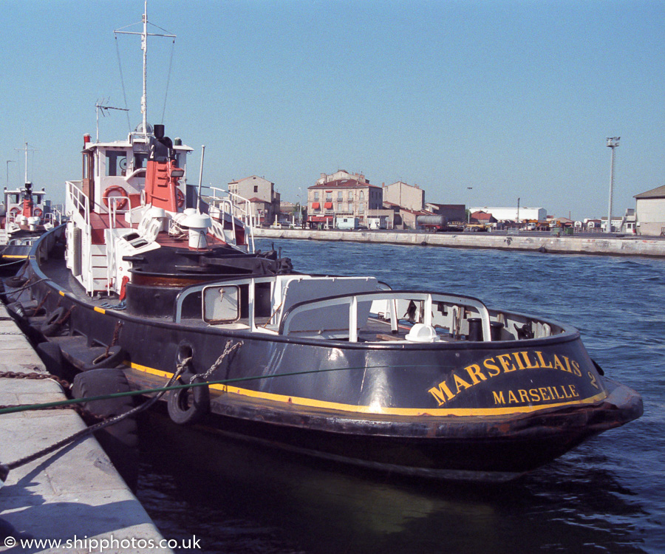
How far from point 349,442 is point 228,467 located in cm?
175

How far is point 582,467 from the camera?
7.45 metres

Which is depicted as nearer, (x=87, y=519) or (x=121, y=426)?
(x=87, y=519)

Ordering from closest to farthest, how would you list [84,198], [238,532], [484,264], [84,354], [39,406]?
[39,406], [238,532], [84,354], [84,198], [484,264]

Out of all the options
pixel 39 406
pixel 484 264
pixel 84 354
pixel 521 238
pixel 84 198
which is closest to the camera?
pixel 39 406

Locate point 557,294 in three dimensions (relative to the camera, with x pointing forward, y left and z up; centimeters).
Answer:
(2375, -813, -63)

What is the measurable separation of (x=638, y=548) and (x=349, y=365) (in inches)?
117

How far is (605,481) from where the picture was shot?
23.3ft

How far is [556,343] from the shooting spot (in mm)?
6152

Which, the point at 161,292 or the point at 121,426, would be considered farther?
the point at 161,292

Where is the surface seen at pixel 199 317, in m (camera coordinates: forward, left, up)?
(7.98, 1.61, -0.50)

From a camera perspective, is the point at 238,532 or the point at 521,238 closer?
the point at 238,532

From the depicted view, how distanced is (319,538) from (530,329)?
341 cm

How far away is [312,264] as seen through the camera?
1468 inches

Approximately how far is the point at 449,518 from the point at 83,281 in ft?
27.5

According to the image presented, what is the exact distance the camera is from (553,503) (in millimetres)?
6445

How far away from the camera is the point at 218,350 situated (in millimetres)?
6742

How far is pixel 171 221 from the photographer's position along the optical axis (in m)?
10.4

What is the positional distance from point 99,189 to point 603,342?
1087cm

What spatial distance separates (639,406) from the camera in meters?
6.27

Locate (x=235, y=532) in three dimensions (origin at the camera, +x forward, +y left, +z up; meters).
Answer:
(5.73, 0.85, -2.23)

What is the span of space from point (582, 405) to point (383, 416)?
1.81m

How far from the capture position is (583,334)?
1533cm
